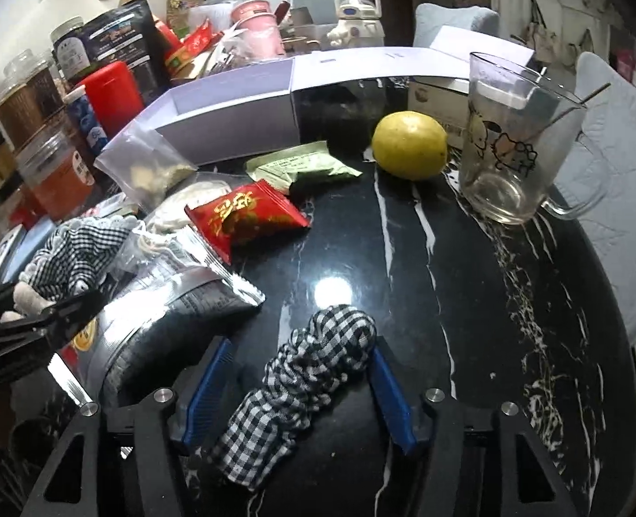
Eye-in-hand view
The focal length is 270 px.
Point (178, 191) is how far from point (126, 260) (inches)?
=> Around 3.3 in.
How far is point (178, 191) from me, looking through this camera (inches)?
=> Around 8.3 in.
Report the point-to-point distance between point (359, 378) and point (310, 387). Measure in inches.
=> Around 1.1 in.
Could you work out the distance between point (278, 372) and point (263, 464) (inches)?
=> Around 1.6 in.
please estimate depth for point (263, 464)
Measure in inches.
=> Around 3.4 in.
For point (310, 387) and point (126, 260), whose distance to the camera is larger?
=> Point (126, 260).
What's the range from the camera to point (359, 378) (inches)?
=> Around 4.6 in.
